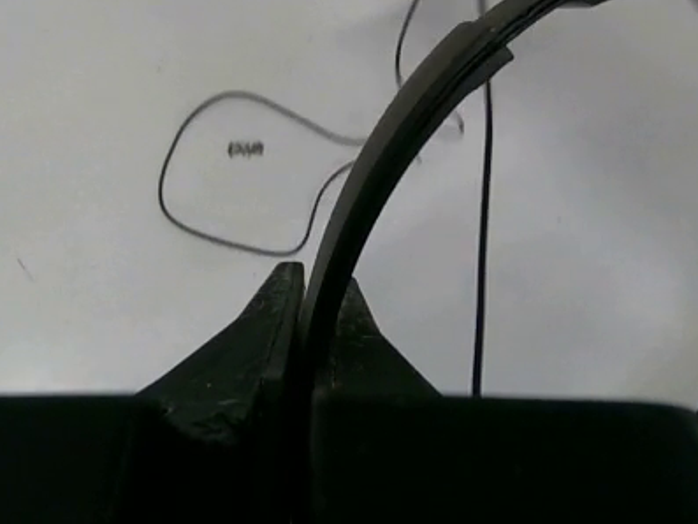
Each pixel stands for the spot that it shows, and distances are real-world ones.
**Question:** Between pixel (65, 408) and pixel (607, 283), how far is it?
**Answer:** 62.0 centimeters.

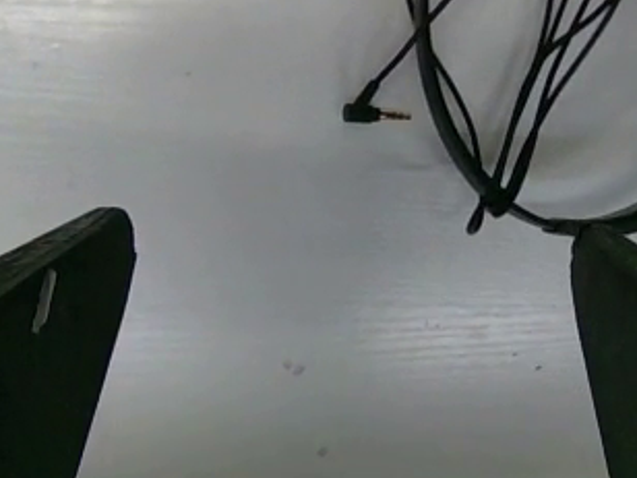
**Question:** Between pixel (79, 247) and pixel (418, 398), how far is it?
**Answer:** 24.9 centimeters.

